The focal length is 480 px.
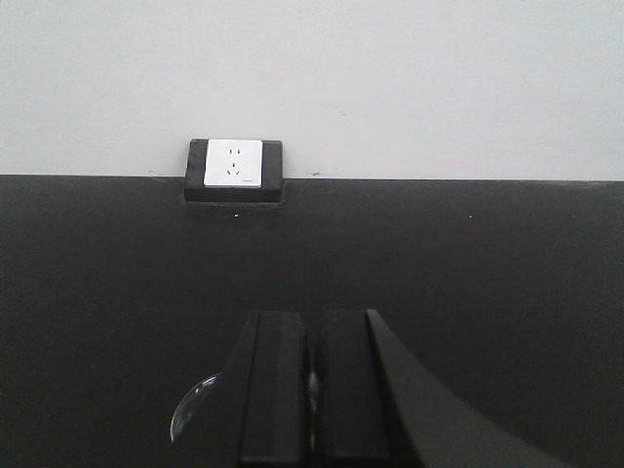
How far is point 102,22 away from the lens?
2.229 feet

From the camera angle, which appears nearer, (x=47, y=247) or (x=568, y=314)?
(x=568, y=314)

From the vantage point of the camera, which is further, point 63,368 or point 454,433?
point 63,368

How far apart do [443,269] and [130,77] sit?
1.715 ft

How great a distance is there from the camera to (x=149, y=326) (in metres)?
0.489

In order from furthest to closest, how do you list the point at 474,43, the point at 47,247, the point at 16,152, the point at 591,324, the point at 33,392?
the point at 16,152, the point at 474,43, the point at 47,247, the point at 591,324, the point at 33,392

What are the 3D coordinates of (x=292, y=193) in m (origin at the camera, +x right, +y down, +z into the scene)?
(-0.031, -0.039, 0.754)

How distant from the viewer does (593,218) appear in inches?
28.02

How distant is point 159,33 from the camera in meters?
0.689

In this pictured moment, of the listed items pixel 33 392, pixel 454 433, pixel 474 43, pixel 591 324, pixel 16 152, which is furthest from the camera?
pixel 16 152

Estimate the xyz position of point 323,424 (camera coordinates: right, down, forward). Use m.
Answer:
(0.002, 0.033, 0.077)

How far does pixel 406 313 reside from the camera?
0.516m

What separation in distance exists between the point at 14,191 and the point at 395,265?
1.905 feet

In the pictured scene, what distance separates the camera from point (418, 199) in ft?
2.461

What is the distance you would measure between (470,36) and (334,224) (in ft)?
1.109

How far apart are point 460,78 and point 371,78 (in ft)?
0.440

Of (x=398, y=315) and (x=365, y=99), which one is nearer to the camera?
(x=398, y=315)

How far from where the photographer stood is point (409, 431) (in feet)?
0.253

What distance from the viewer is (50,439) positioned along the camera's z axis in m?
0.377

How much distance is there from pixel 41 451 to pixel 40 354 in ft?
0.363

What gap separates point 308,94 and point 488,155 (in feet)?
1.028

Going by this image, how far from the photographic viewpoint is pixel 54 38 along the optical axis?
687 millimetres

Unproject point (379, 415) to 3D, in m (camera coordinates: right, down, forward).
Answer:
(0.012, 0.035, 0.085)
